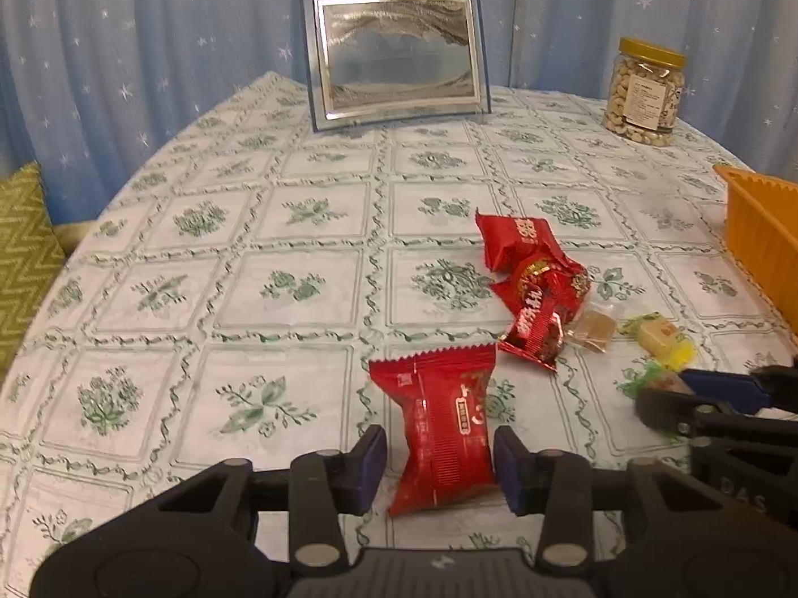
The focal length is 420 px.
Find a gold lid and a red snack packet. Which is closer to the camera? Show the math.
Gold lid: pixel (639, 49), depth ≈ 40.7 cm
Red snack packet: pixel (438, 388), depth ≈ 15.0 cm
Depths: 15.0 < 40.7
Closer to the camera: red snack packet
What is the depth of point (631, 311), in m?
0.248
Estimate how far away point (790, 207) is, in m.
0.308
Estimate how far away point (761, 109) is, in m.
0.657
